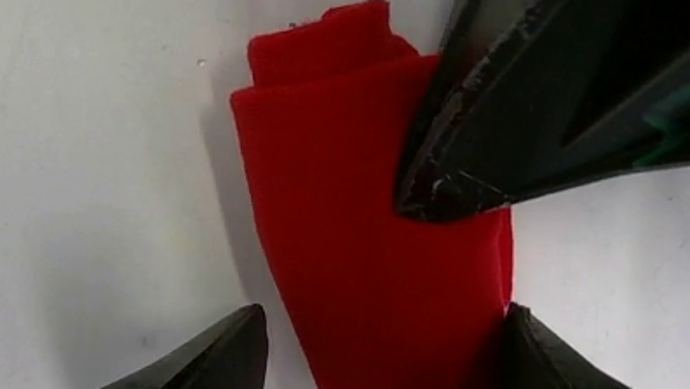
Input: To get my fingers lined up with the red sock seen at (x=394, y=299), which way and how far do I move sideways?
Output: 3mm right
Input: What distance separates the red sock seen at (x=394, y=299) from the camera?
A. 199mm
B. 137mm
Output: B
